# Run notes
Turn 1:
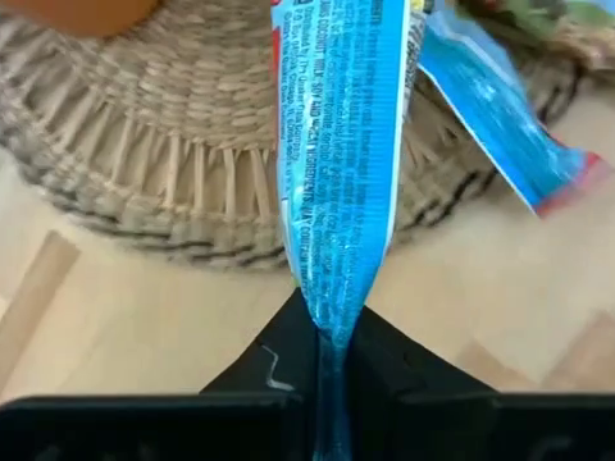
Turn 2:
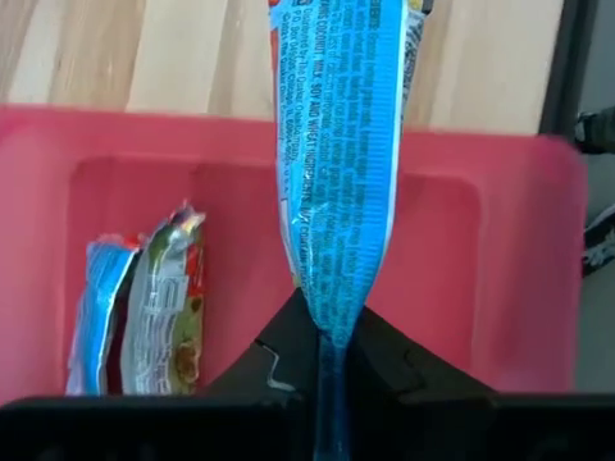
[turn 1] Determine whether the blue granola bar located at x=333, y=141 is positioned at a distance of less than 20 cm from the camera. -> yes
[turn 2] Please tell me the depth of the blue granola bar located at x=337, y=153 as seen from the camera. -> I'd say 8.1 cm.
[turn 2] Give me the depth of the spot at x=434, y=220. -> The depth is 24.4 cm.
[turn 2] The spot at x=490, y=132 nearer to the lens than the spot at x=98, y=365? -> no
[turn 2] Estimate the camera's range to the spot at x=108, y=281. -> Roughly 18.9 cm.
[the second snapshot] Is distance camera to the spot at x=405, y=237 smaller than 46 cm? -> yes
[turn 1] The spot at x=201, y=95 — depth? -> 21.2 cm.
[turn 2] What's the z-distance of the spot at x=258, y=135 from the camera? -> It's roughly 23.3 cm from the lens.
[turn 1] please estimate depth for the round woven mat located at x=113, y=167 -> The round woven mat located at x=113, y=167 sits about 21.8 cm away.
